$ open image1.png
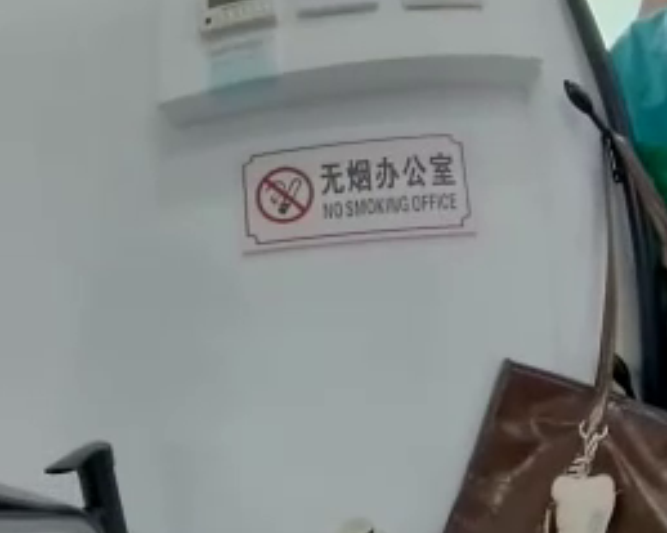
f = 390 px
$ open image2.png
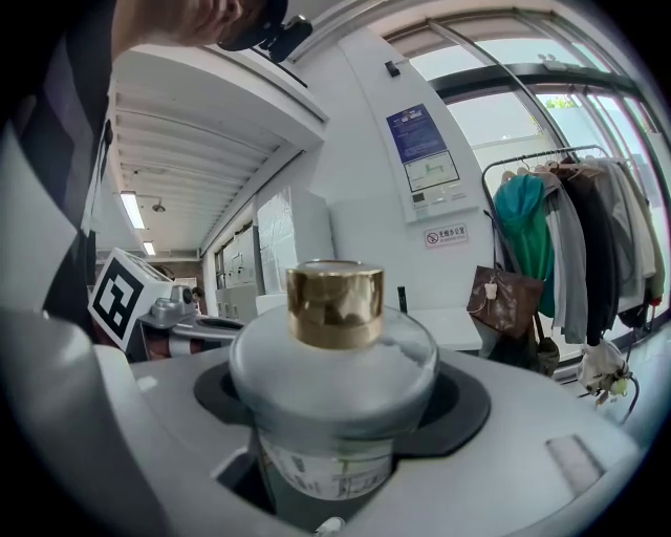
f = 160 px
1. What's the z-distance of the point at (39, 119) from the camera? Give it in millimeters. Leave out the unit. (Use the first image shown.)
475
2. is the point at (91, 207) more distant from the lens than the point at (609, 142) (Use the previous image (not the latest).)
Yep.
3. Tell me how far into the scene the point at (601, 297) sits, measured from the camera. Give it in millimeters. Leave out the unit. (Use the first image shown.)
368
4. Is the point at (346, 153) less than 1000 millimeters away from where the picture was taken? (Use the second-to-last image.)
Yep.
